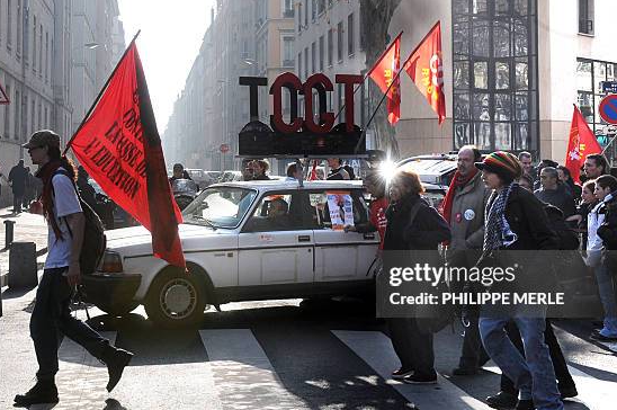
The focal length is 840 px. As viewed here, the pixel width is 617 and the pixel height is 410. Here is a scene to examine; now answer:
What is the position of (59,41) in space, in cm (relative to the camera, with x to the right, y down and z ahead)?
(-1639, -1077, 5555)

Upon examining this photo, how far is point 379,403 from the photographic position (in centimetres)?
607

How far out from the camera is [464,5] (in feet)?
114

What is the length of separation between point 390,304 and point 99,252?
244cm

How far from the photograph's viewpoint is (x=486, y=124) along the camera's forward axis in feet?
117

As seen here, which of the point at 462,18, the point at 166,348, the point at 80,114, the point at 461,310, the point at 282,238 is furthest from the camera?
the point at 80,114

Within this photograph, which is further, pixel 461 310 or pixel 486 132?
pixel 486 132

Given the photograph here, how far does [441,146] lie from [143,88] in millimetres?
28043

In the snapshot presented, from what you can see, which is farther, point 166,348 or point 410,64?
point 410,64

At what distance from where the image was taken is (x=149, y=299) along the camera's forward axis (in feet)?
28.7

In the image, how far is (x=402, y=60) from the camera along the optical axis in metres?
33.3

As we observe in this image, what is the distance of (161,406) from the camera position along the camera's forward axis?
5.90 m

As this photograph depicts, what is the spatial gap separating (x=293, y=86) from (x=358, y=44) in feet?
98.7

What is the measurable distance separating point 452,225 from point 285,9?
61.5 metres

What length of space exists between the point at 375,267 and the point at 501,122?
2736 centimetres

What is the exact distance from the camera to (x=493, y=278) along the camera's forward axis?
5.77 m

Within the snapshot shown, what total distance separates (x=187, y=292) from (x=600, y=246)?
4.40 metres

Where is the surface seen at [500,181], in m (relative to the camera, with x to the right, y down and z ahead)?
(1.32, -0.16, 5.79)

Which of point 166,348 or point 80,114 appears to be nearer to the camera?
point 166,348

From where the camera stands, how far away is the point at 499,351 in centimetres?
575

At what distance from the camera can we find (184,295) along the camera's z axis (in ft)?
29.3

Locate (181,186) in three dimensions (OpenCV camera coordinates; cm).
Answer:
(-263, -39, 1753)

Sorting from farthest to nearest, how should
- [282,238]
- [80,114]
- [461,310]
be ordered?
[80,114], [282,238], [461,310]
